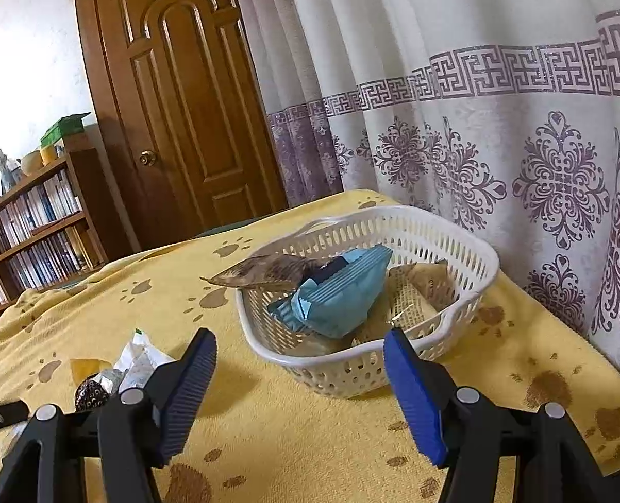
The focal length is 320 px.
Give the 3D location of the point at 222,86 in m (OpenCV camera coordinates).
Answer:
(-0.377, -0.724, 1.215)

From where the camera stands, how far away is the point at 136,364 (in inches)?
8.92

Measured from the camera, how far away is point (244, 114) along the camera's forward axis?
50.28 inches

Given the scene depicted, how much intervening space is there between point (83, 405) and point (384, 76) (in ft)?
2.036

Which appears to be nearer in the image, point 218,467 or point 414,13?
point 218,467

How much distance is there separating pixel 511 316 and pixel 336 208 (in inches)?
14.21

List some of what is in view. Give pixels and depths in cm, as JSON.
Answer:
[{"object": "white basket", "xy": [471, 254], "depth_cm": 20.3}, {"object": "brown wrapper", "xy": [260, 272], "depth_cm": 20.5}, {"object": "light blue packet", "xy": [337, 300], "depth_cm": 18.2}]

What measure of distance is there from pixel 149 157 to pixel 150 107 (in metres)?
0.237

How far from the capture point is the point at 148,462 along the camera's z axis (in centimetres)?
5.5

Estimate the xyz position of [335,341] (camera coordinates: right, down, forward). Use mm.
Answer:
(17, 60, 205)

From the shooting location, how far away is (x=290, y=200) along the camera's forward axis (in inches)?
47.07

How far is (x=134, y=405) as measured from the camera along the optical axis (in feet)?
0.218

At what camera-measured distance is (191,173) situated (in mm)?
1333

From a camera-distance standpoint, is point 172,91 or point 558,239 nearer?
point 558,239

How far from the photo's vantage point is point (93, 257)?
3.894 feet

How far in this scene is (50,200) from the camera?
1.085 meters

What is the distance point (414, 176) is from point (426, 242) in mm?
358

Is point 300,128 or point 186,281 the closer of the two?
point 186,281
